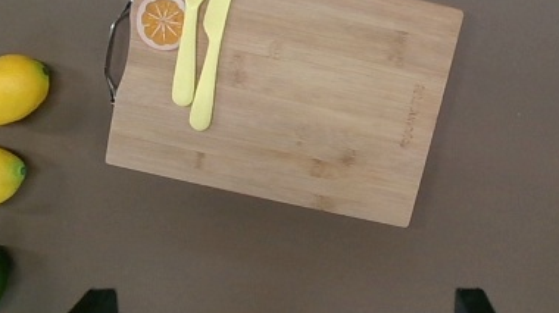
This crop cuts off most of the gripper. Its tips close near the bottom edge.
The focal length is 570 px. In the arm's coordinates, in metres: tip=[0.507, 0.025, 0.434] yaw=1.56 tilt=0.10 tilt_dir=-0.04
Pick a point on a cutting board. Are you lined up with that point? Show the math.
Cutting board: at (334, 68)
Where the gripper would land: (314, 69)
Gap right in the image ≈ 0.020 m
Gap up in the image ≈ 0.001 m
Image right, in the arm's axes = (cos(yaw), sin(yaw)) = (cos(1.56), sin(1.56)) = (0.011, 1.000)
Image up, in the arm's axes = (-sin(yaw), cos(yaw)) = (-1.000, 0.011)
Move = gap right × image right + gap up × image up = 0.020 × (0.011, 1.000) + 0.001 × (-1.000, 0.011) = (-0.001, 0.020) m
Target = tip + move = (0.507, 0.025) + (-0.001, 0.020) = (0.506, 0.045) m
Length of the move = √((-0.001)² + 0.020²) = 0.02002 m
Lined up (within 0.02 m)? 0.02002 ≥ 0.02, so no
